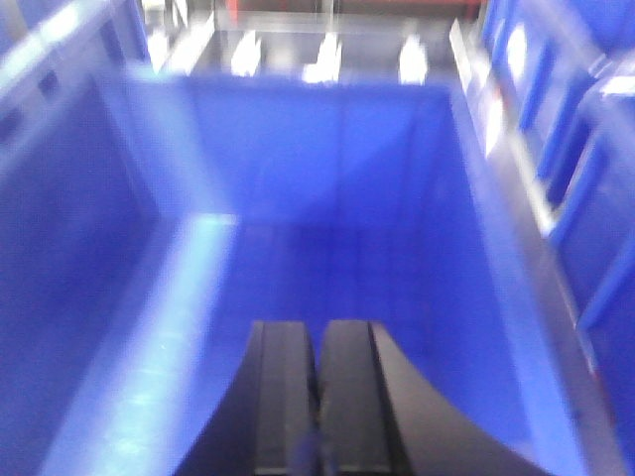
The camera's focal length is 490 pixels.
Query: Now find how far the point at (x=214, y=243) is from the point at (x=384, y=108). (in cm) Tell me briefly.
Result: Between the point at (x=384, y=108) and the point at (x=214, y=243), the distance is 22.8 cm.
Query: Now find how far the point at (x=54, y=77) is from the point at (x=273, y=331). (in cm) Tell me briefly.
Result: Between the point at (x=273, y=331) and the point at (x=54, y=77), the distance is 42.5 cm.
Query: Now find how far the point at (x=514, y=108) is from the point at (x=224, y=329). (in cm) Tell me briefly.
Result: Between the point at (x=224, y=329) and the point at (x=514, y=108), the distance is 48.7 cm.
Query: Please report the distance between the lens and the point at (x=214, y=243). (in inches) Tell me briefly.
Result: In this image, the depth of the point at (x=214, y=243) is roughly 20.9 in.
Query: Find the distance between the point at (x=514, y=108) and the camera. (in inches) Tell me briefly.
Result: The camera sees the point at (x=514, y=108) at a depth of 26.4 in.
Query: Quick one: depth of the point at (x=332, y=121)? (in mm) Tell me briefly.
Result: The point at (x=332, y=121) is at a depth of 469 mm.
